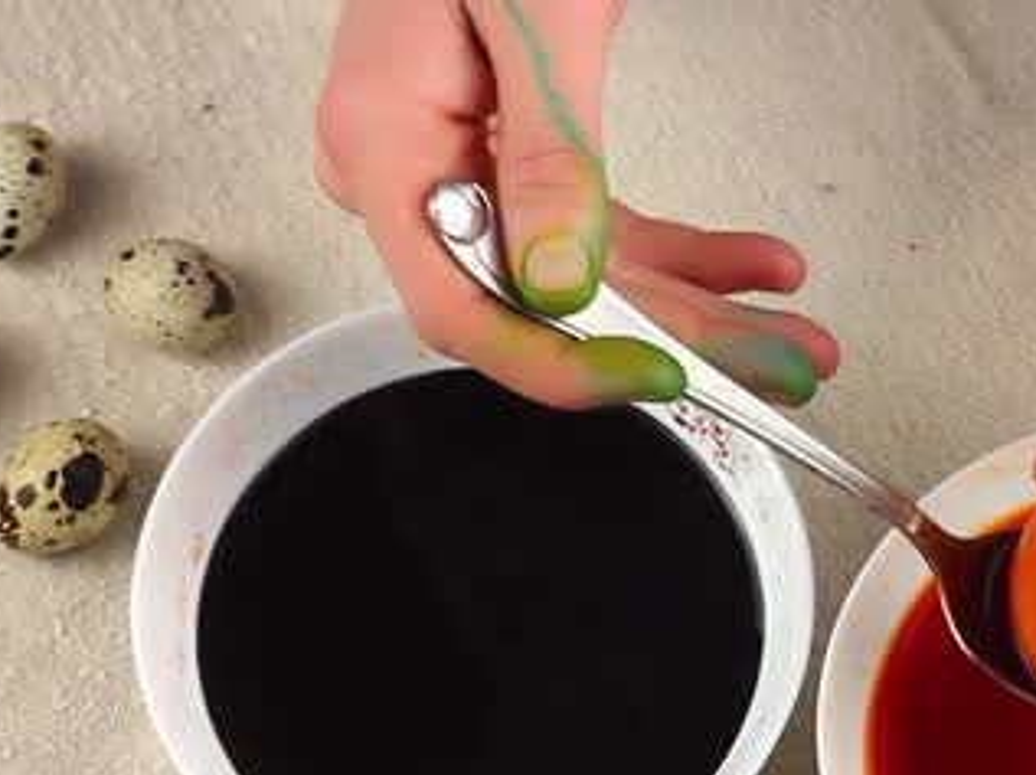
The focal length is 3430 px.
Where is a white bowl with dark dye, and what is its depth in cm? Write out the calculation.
Pixel: (263, 439)
Edge pixels: (138, 551), (805, 668)
Size in pixels = sqrt((805 - 138)^2 + (668 - 551)^2) = 677 px
True size ≈ 14.3 cm
Depth = focal length * true size / size in pixels = 3430 * 14.3 / 677 = 72.5 cm
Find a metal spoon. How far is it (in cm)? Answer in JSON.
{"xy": [763, 423], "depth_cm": 65.9}
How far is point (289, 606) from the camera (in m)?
0.728
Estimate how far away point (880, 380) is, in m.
0.769
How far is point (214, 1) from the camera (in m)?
0.801
